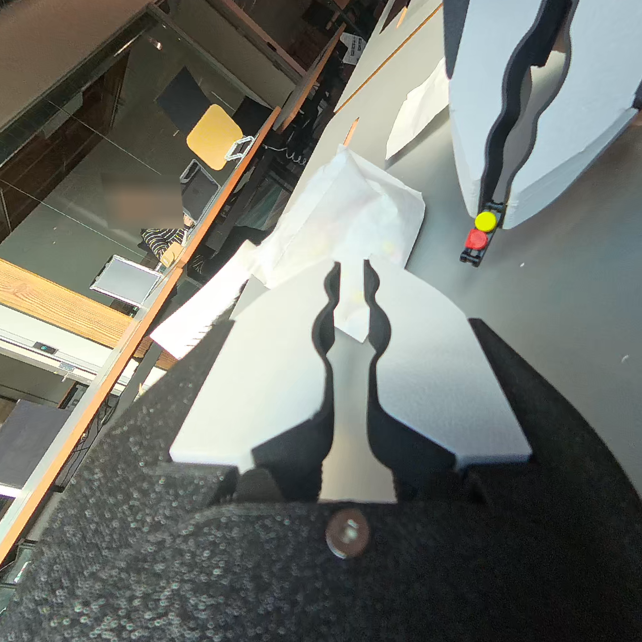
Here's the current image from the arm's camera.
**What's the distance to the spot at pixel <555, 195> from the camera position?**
0.123 metres

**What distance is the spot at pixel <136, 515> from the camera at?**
0.062 metres

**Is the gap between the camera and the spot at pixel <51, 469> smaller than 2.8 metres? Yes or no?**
Yes

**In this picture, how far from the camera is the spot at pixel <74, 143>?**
3.606 metres

